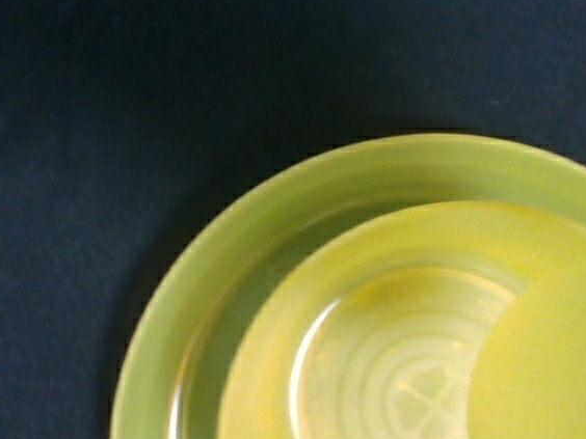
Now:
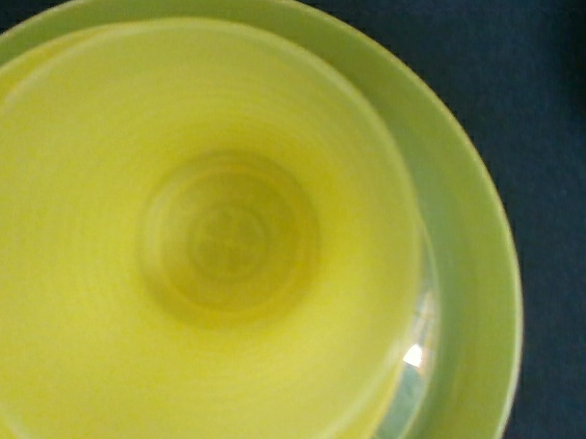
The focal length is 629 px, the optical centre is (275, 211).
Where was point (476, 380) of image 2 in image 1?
out of view
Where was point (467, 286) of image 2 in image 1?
out of view
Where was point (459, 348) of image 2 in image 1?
out of view
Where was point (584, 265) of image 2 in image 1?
out of view
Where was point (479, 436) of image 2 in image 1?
out of view
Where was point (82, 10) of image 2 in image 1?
[405, 148]
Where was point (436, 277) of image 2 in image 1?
out of view
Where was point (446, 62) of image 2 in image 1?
out of view
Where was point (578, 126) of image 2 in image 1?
out of view
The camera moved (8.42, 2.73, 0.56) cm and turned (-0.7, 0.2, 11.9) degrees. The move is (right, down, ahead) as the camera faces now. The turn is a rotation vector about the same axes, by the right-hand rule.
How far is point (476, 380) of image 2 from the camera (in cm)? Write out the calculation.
Match in image 1: out of view, so can't triangulate
Depth by eye ≈ 17.9 cm
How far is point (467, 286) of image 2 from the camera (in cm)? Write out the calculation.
Match in image 1: out of view, so can't triangulate
Depth by eye ≈ 18.1 cm
